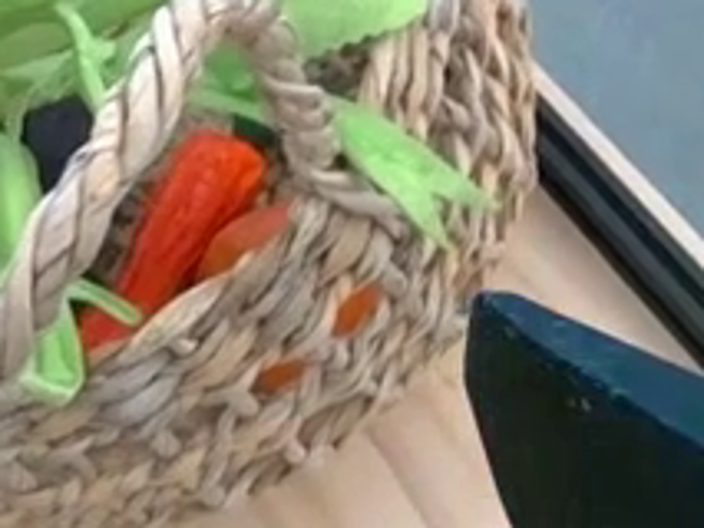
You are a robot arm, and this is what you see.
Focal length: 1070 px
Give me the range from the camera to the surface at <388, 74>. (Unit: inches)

Approx. 10.0 in.

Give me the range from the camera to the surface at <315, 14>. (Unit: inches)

Approx. 10.5 in.

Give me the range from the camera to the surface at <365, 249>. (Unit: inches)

Approx. 10.2 in.

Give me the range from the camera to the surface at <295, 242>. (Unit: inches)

Approx. 9.6 in.

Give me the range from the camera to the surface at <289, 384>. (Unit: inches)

Approx. 10.8 in.

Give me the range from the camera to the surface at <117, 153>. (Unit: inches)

Approx. 5.5 in.

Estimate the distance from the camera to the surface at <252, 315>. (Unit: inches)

Approx. 9.7 in.

